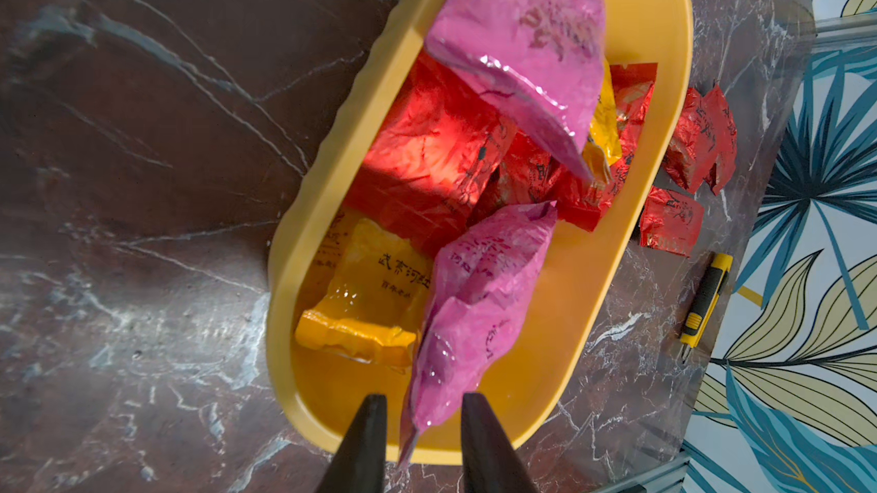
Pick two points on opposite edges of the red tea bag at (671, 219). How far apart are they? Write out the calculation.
Physical span ~ 5.2 cm
Edge pixels: (663, 250), (678, 193)
Span in the image = sqrt((678 - 663)**2 + (250 - 193)**2) = 59 px
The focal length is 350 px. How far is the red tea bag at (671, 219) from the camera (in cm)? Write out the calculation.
Depth = focal length * physical span / span in the image = 350 * 5.2 / 59 = 30.8 cm
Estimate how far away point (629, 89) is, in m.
0.197
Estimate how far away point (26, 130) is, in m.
0.105
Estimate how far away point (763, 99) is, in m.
0.490
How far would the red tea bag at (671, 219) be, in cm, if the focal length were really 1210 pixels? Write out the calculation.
Depth = focal length * physical span / span in the image = 1210 * 5.2 / 59 = 106.6 cm
